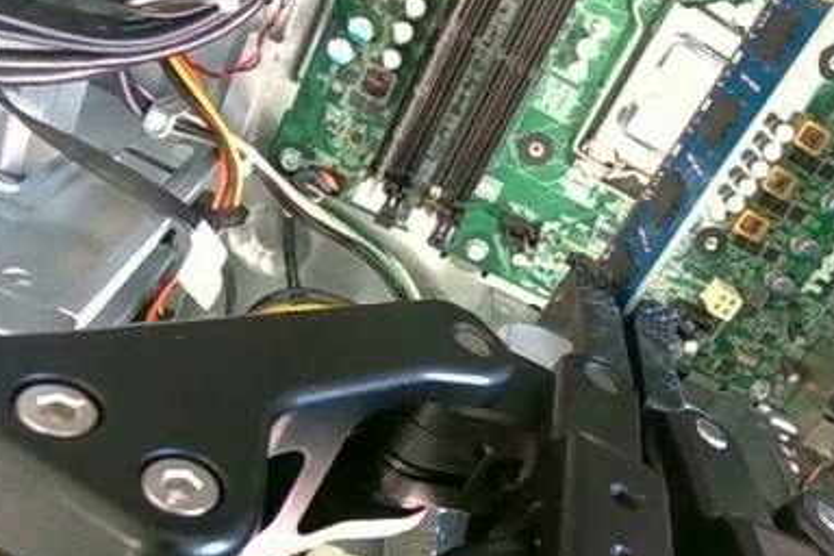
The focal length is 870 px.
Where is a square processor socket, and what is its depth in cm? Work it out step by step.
Location: (650, 109)
Endpoints: (611, 166), (708, 16)
Span in pixels = √((708 - 611)² + (166 - 16)²) = 179 px
Actual span ≈ 5.7 cm
Depth = focal length × actual span / span in pixels = 870 × 5.7 / 179 = 27.7 cm
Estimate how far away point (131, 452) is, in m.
0.074
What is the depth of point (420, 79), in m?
0.276
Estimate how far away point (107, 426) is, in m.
0.075
